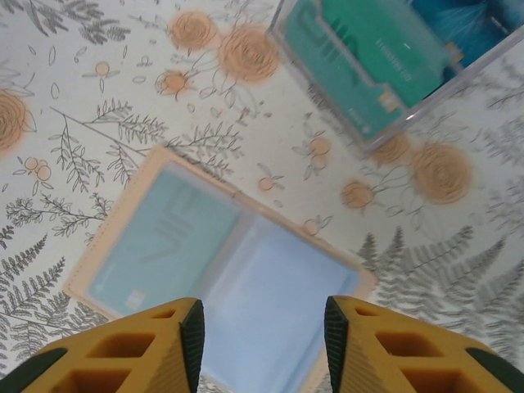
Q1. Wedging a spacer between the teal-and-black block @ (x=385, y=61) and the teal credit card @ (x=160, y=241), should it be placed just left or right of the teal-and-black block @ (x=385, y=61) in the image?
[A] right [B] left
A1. B

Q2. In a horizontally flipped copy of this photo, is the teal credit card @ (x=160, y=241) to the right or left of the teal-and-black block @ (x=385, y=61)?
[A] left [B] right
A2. B

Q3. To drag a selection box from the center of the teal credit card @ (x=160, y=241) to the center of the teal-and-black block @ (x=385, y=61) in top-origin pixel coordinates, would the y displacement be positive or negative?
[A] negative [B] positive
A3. A

